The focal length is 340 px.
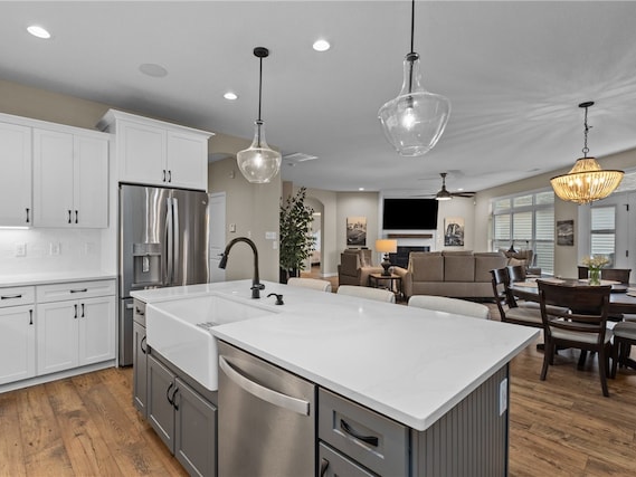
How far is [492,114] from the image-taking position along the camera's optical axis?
3.94 m

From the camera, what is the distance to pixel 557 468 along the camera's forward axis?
6.36 feet

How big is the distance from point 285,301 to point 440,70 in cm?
230

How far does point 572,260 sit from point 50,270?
27.0ft

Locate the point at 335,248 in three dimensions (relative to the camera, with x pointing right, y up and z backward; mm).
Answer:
(539, -311, -10603)

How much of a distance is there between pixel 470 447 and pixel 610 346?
3117mm

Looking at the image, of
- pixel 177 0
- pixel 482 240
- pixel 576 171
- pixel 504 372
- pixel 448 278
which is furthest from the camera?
pixel 482 240

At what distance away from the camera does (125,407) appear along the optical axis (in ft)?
8.11

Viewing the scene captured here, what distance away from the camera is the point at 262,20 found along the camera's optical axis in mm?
2176

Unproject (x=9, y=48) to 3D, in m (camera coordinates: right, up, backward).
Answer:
(-2.28, 1.41, -2.42)

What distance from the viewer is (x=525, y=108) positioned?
3772 millimetres

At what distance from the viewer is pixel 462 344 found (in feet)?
4.30

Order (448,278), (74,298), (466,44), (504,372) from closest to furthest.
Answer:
(504,372) < (466,44) < (74,298) < (448,278)

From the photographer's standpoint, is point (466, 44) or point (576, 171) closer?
point (466, 44)

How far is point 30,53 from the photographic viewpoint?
248 centimetres

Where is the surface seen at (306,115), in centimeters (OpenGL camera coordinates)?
(-14, 142, -393)

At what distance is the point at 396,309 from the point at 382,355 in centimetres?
76

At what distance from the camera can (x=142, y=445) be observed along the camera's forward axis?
6.67 feet

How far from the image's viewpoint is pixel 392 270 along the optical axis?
24.9ft

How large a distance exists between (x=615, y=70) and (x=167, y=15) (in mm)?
3493

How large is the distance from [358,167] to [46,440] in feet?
19.9

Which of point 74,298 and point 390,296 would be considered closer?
point 390,296

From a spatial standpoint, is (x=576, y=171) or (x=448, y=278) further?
(x=448, y=278)
